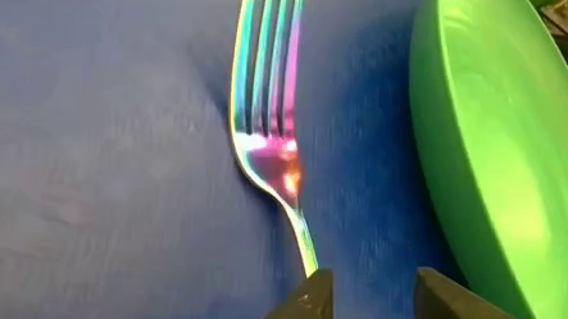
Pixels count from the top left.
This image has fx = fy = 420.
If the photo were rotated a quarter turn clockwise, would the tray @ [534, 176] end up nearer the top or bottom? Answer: bottom
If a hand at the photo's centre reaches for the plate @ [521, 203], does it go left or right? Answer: right
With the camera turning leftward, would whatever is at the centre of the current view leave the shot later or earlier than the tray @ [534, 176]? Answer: later
